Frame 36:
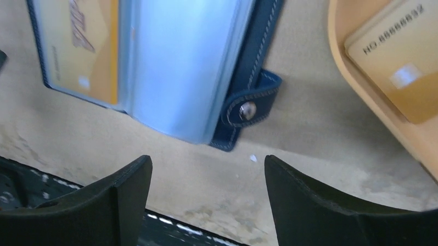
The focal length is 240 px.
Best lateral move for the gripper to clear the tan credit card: right.
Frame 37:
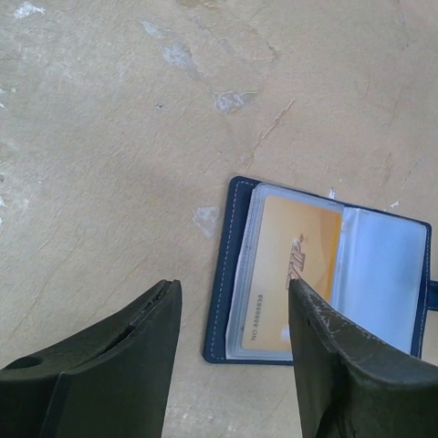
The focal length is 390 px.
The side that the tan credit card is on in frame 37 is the right.
